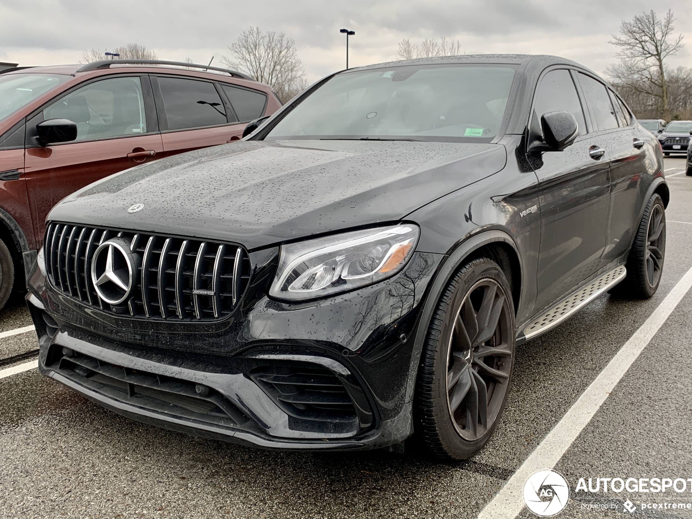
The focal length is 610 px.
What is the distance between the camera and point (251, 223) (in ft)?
6.67

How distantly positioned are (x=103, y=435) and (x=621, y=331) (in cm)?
325

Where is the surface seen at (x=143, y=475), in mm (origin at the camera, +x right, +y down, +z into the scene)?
(-774, 828, 2321)

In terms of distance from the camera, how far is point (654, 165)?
4607 mm

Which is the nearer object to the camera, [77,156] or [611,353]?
[611,353]

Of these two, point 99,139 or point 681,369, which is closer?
point 681,369

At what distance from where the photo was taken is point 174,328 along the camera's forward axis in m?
2.06

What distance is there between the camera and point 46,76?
16.0 ft

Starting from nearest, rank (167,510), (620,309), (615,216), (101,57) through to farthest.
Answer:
1. (167,510)
2. (615,216)
3. (620,309)
4. (101,57)

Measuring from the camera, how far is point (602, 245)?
146 inches

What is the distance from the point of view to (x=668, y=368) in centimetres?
341

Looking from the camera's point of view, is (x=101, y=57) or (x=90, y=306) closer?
(x=90, y=306)

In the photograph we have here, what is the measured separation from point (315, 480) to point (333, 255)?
0.93 meters

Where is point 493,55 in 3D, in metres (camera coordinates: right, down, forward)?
(0.87, -1.21, 3.58)

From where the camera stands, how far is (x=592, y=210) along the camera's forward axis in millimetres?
3428

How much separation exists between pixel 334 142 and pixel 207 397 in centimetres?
161

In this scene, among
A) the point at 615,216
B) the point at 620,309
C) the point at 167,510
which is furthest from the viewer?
the point at 620,309

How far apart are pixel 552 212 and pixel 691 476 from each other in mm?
1277

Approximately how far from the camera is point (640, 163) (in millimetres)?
4283

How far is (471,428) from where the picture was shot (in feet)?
7.97

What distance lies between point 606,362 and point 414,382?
192 cm

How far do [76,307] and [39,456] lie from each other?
2.13 ft

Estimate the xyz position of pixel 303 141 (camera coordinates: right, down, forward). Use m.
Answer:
(-0.23, -0.65, 3.35)
